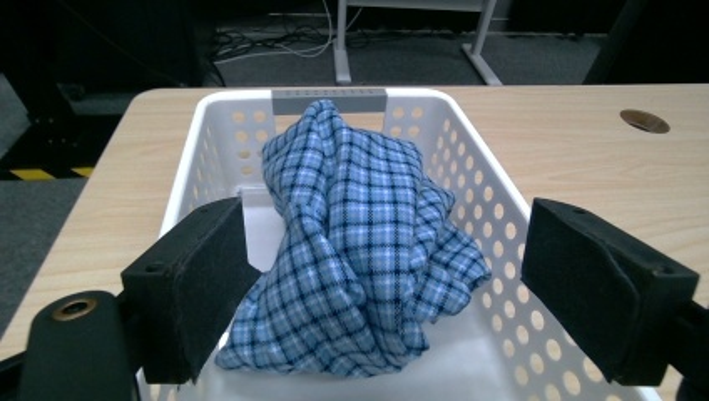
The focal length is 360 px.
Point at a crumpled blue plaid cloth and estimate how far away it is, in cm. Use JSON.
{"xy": [360, 243], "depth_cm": 14.7}
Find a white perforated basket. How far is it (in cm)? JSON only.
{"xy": [209, 142], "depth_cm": 22.9}
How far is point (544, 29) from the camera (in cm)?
227.3
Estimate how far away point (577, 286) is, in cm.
7.9
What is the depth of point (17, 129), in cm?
128.0
